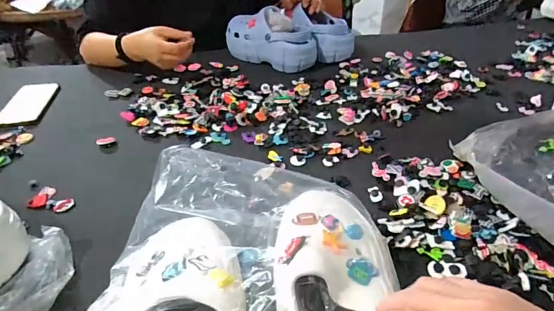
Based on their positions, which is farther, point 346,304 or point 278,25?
point 278,25

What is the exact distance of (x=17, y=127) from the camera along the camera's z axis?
0.665 meters

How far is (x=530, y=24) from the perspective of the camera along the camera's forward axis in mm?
1193

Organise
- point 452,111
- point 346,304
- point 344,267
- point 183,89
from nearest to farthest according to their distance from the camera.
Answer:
point 346,304, point 344,267, point 452,111, point 183,89

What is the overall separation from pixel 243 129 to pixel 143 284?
40.1 cm

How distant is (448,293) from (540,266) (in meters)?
0.282

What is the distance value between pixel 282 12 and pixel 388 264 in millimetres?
696

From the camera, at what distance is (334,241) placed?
32.6cm

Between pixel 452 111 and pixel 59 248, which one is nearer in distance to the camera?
pixel 59 248

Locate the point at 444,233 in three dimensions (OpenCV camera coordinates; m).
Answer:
(0.210, 0.097, 0.443)

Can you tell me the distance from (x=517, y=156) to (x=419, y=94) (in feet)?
1.061

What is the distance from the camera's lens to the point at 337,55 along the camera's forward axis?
0.879 metres

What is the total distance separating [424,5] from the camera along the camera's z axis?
161.0cm

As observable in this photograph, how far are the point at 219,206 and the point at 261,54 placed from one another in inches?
22.69

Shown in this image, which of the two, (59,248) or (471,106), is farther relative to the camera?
(471,106)

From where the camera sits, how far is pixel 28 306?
0.378 metres

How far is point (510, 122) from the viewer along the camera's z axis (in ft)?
1.672

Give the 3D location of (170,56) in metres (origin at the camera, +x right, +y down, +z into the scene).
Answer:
(-0.212, -0.196, 0.730)

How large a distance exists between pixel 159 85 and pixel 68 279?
0.489m

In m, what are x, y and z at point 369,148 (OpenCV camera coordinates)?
(0.155, -0.012, 0.602)

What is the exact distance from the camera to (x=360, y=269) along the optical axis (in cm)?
31.3

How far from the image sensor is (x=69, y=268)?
1.356ft

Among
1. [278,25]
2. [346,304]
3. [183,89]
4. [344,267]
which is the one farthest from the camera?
[278,25]
